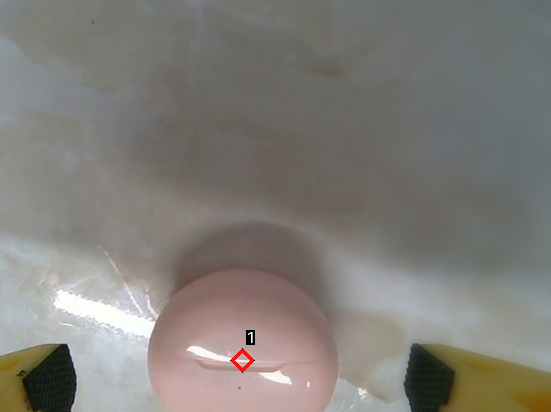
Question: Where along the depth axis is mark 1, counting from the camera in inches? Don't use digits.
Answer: four inches

